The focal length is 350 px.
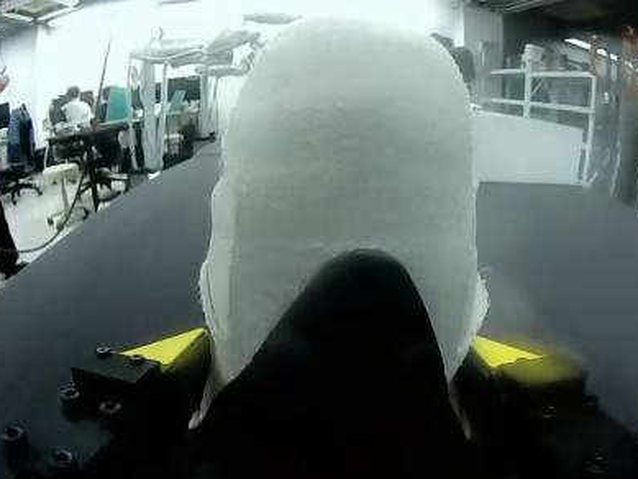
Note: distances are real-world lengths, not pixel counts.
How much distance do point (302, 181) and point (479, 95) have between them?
17.239ft

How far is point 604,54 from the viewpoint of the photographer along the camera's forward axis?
6.810 feet

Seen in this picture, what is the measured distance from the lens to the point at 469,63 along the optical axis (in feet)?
13.74

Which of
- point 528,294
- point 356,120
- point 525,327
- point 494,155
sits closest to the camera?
point 356,120

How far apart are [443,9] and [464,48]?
2.212 feet

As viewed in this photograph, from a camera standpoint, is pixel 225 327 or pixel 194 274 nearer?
pixel 225 327

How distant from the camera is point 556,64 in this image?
308.4cm

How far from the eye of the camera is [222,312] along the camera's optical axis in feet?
0.29

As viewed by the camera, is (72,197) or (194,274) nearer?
(194,274)

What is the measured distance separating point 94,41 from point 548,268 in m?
5.08

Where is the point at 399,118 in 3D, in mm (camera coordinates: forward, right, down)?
(75, 18, -28)

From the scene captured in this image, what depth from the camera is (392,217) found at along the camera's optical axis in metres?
0.08

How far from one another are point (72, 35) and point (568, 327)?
17.326ft

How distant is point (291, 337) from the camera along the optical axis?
0.245ft

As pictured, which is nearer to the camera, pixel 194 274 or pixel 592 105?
pixel 194 274

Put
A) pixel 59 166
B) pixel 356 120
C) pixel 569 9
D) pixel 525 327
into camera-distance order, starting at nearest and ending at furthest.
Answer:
pixel 356 120 < pixel 525 327 < pixel 59 166 < pixel 569 9

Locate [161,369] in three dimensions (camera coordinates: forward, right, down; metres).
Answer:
(0.081, -0.042, 0.035)

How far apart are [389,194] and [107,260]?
0.22 metres

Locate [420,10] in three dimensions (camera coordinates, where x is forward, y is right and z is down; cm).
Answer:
(393.7, 140.8, -319.4)

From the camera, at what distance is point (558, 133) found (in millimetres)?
437

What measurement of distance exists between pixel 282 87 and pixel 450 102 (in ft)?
0.14

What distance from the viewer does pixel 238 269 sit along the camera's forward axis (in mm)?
84

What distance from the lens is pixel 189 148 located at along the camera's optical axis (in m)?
3.37
